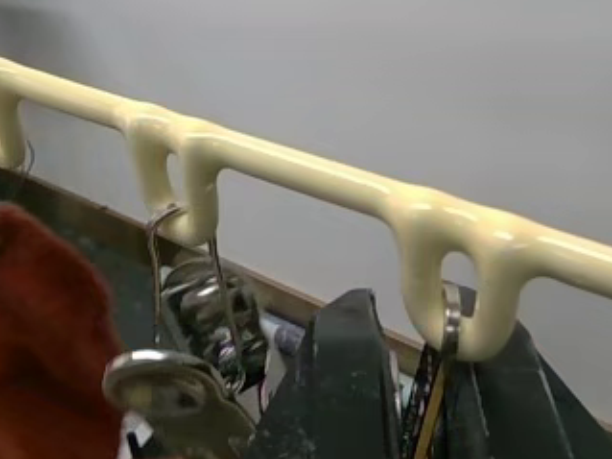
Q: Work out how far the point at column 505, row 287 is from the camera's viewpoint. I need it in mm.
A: I'd say 75mm.
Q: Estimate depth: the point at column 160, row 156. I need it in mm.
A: It's about 99mm away.
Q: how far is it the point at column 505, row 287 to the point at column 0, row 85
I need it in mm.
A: Somewhere around 80mm.
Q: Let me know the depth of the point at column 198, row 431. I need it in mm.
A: 107mm, roughly.
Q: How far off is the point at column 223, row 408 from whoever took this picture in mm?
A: The depth is 105mm.
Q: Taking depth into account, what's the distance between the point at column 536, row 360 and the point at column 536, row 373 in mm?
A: About 3mm.
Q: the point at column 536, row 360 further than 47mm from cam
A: Yes.
